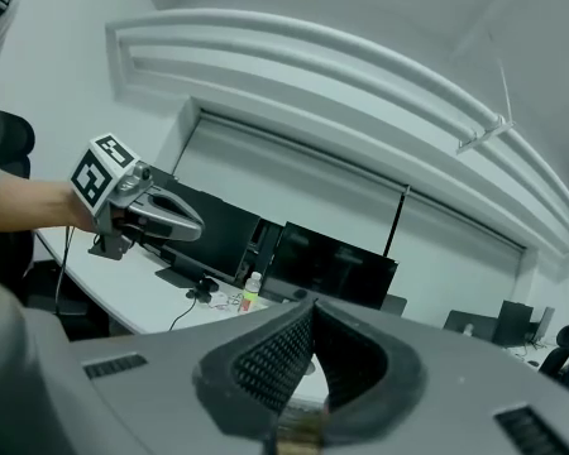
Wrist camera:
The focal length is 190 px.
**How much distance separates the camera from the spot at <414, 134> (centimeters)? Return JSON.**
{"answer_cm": 94}

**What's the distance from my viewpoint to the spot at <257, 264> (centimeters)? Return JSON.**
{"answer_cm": 143}

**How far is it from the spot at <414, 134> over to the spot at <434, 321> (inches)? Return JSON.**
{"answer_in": 60}

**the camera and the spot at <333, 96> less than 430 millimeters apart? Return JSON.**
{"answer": false}

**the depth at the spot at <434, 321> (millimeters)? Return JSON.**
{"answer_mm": 1246}

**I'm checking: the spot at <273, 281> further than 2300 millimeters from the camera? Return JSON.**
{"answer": false}

